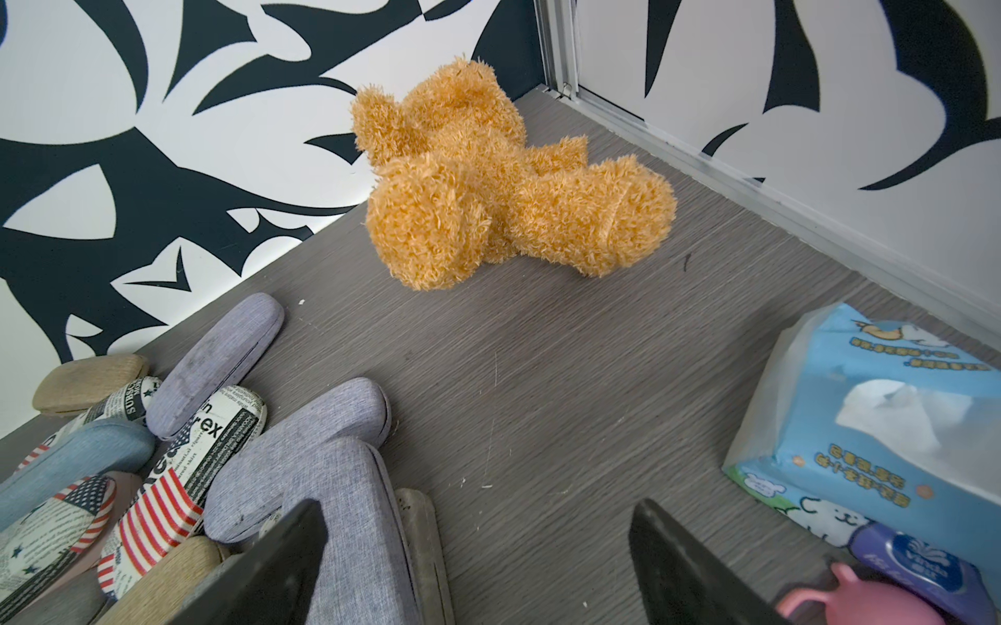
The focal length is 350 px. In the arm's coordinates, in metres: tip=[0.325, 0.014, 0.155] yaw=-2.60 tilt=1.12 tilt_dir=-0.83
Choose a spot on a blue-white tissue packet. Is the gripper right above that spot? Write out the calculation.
Blue-white tissue packet: pixel (867, 432)
Where the gripper would land: (574, 552)
Gap right in the picture ≈ 0.138 m
Gap up in the picture ≈ 0.037 m
Picture right, in the arm's axes = (cos(yaw), sin(yaw)) = (cos(-2.60), sin(-2.60)) = (-0.857, -0.516)
Picture up, in the arm's axes = (-sin(yaw), cos(yaw)) = (0.516, -0.857)
Move = gap right · picture right + gap up · picture up = 0.138 · (-0.857, -0.516) + 0.037 · (0.516, -0.857) = (-0.099, -0.103) m
Target = tip + move = (0.325, 0.014) + (-0.099, -0.103) = (0.226, -0.089) m
Distance to move = √((-0.099)² + (-0.103)²) = 0.143 m
Lined up (within 0.02 m)? 0.143 ≥ 0.02, so no
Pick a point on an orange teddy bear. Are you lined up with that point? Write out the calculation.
Orange teddy bear: pixel (488, 179)
Where the gripper would land: (574, 552)
Gap right in the picture ≈ -0.021 m
Gap up in the picture ≈ 0.229 m
Picture right, in the arm's axes = (cos(yaw), sin(yaw)) = (cos(-2.60), sin(-2.60)) = (-0.857, -0.516)
Picture up, in the arm's axes = (-sin(yaw), cos(yaw)) = (0.516, -0.857)
Move = gap right · picture right + gap up · picture up = -0.021 · (-0.857, -0.516) + 0.229 · (0.516, -0.857) = (0.136, -0.185) m
Target = tip + move = (0.325, 0.014) + (0.136, -0.185) = (0.461, -0.171) m
Distance to move = √(0.136² + (-0.185)²) = 0.230 m
Lined up (within 0.02 m)? 0.230 ≥ 0.02, so no
